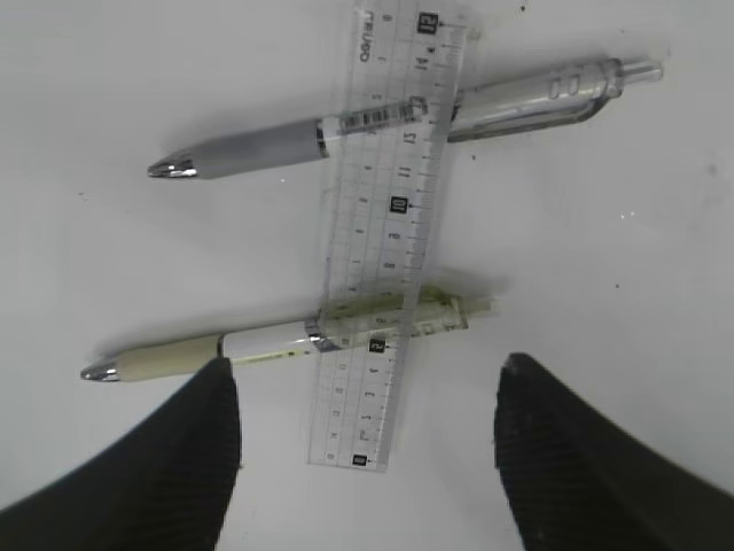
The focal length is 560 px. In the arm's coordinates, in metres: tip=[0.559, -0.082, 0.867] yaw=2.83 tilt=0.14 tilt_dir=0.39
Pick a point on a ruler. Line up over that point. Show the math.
Ruler: at (408, 40)
Where the gripper would land: (381, 236)
Offset right in the picture ≈ 0.005 m
Offset up in the picture ≈ 0.056 m
Picture right, in the arm's axes = (cos(yaw), sin(yaw)) = (cos(2.83), sin(2.83)) = (-0.952, 0.307)
Picture up, in the arm's axes = (-sin(yaw), cos(yaw)) = (-0.307, -0.952)
Move = offset right × picture right + offset up × picture up = 0.005 × (-0.952, 0.307) + 0.056 × (-0.307, -0.952) = (-0.022, -0.052) m
Goal = tip + move = (0.559, -0.082) + (-0.022, -0.052) = (0.537, -0.134) m
Distance to move = √((-0.022)² + (-0.052)²) = 0.056 m
Lined up before the move (within 0.02 m)? 0.056 ≥ 0.02, so no
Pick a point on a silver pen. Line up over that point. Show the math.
Silver pen: at (567, 96)
Where the gripper would land: (381, 236)
Offset right in the picture ≈ 0.049 m
Offset up in the picture ≈ 0.043 m
Picture right, in the arm's axes = (cos(yaw), sin(yaw)) = (cos(2.83), sin(2.83)) = (-0.952, 0.307)
Picture up, in the arm's axes = (-sin(yaw), cos(yaw)) = (-0.307, -0.952)
Move = offset right × picture right + offset up × picture up = 0.049 × (-0.952, 0.307) + 0.043 × (-0.307, -0.952) = (-0.060, -0.026) m
Goal = tip + move = (0.559, -0.082) + (-0.060, -0.026) = (0.499, -0.108) m
Distance to move = √((-0.060)² + (-0.026)²) = 0.065 m
Lined up before the move (within 0.02 m)? 0.065 ≥ 0.02, so no
